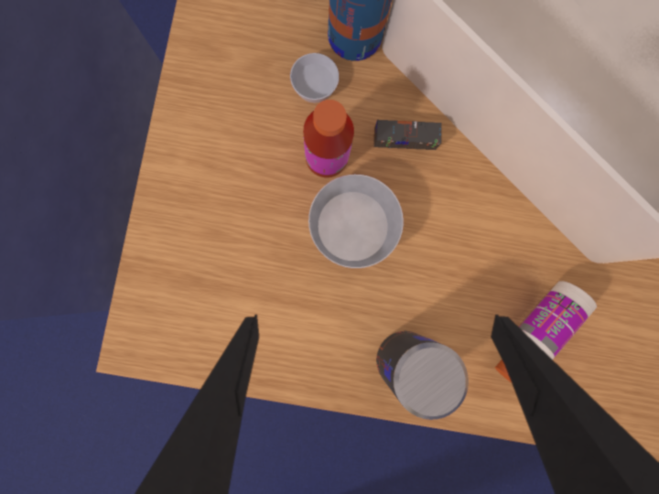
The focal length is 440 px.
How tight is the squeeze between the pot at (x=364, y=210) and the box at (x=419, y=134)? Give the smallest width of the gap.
2.0 in
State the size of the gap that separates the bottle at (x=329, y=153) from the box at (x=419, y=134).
1.2 in
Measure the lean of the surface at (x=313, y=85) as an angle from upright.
90 deg
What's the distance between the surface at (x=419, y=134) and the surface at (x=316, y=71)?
5.8 in
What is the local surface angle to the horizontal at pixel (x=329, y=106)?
0 deg
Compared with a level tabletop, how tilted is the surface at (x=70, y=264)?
90 deg
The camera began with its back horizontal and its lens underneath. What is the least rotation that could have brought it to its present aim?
6 deg
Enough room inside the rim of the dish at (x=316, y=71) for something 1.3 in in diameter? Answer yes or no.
Yes
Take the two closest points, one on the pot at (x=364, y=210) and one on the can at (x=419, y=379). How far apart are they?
3.2 in
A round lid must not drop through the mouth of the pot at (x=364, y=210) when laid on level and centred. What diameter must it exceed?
3.9 in
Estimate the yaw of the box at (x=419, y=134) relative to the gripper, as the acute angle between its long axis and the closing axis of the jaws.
2 deg
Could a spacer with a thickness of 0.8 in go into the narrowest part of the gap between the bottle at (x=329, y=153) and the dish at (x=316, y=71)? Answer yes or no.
Yes
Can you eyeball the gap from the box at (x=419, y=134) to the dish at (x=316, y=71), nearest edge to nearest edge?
2.4 in
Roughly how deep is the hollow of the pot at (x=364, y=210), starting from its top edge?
1.6 in
